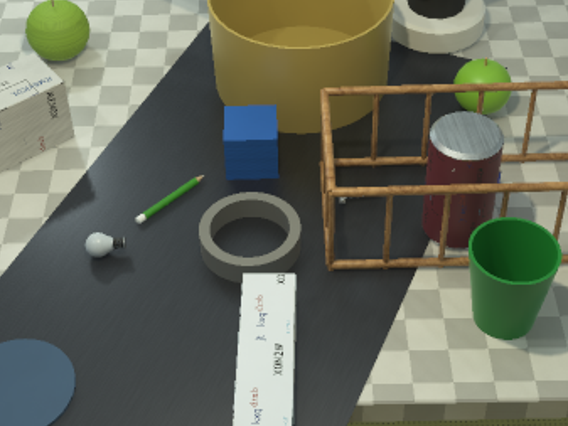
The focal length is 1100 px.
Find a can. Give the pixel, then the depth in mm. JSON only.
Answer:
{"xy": [460, 164], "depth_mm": 969}

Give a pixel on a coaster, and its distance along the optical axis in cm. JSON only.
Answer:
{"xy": [14, 389], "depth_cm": 94.1}

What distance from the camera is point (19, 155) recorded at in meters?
1.141

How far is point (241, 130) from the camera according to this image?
1.096 m

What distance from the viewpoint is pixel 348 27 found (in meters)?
1.282

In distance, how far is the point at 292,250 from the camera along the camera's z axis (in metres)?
1.025

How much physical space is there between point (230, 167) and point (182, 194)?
0.055 metres

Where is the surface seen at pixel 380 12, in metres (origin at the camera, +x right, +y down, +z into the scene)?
(0.108, -0.224, 1.218)

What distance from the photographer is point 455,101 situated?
1.204m

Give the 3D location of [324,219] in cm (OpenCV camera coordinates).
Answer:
(3.9, 0.6, 107.0)

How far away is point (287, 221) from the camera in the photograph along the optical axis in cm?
105.5

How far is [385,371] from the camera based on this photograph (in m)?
0.954

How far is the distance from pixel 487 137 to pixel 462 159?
3.5 centimetres

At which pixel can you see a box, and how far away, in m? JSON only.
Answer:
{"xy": [2, 118], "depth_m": 1.098}

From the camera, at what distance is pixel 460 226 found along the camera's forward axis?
1.023 metres
